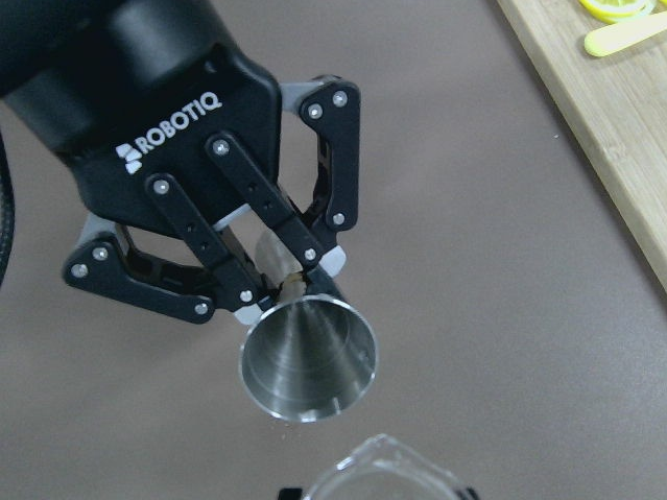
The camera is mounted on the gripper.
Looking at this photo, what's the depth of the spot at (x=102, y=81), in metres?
0.127 m

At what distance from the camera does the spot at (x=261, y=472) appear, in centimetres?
30.8 cm

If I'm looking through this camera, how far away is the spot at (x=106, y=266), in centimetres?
15.9 cm

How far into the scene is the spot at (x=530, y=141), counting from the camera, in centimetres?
36.4 cm

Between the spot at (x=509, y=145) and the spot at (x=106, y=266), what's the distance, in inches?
11.9 in

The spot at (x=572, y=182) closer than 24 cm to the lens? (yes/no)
no

